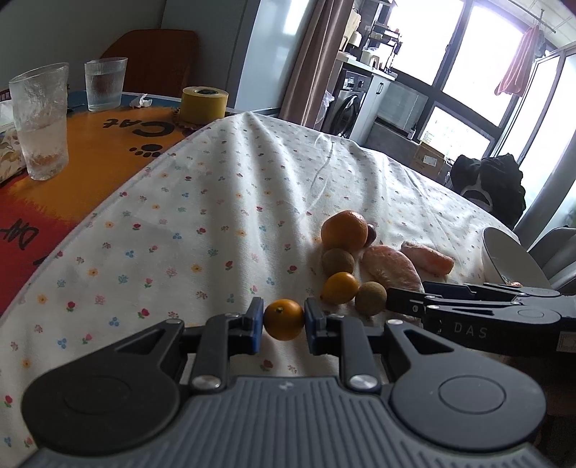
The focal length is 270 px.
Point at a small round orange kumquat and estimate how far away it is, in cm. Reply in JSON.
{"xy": [284, 319], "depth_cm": 13.5}
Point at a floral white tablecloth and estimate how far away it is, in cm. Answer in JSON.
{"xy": [215, 201], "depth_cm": 24.6}
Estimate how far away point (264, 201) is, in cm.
27.9
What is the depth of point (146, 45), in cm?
73.4
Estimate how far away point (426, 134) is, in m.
2.417
